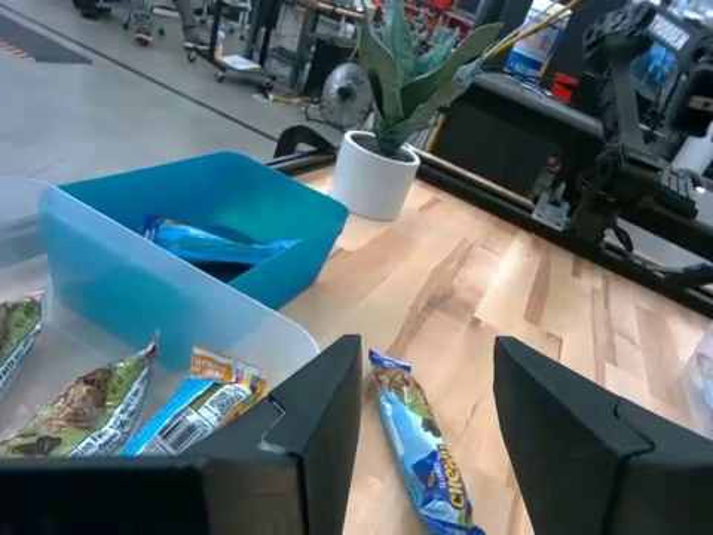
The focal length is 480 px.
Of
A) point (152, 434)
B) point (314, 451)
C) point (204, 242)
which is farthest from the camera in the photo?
point (204, 242)

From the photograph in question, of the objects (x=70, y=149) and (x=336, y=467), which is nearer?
(x=336, y=467)

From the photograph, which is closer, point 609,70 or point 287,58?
point 609,70

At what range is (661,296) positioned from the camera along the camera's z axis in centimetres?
64.8

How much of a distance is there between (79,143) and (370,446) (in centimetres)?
242.1

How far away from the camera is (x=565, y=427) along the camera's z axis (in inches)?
2.73

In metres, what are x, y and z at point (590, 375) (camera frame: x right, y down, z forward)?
(0.217, 0.100, 0.431)

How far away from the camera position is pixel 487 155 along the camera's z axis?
1.14 metres

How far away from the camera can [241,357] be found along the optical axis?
25.5 cm

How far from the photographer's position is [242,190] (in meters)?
0.44

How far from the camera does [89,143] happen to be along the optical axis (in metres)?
2.27

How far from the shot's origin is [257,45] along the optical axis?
3.88m

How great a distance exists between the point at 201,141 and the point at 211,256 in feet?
8.00

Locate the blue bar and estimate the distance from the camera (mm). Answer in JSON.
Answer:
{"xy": [416, 445], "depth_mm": 275}

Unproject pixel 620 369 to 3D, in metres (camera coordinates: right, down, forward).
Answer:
(0.262, 0.101, 0.460)

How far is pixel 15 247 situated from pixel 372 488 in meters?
0.24

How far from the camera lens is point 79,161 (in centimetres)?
211.9

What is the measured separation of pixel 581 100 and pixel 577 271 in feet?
2.27
